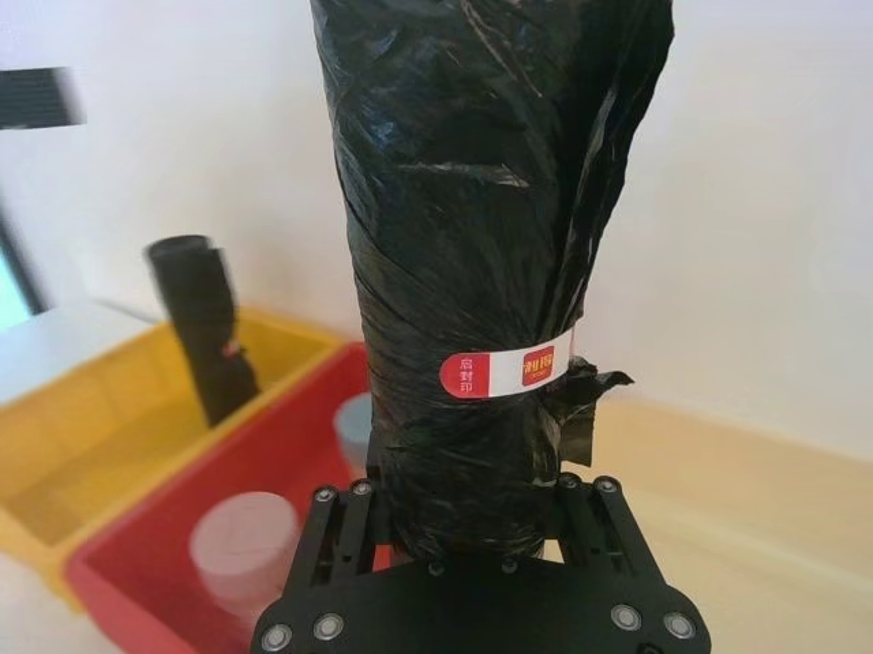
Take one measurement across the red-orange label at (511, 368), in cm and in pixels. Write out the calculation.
Real span: about 2.7 cm
Edge pixels: (441, 384), (569, 356)
Span in the image = sqrt((569 - 441)^2 + (384 - 356)^2) = 131 px
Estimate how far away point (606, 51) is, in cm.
7.3
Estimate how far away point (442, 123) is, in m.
0.075
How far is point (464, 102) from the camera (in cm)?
7.4
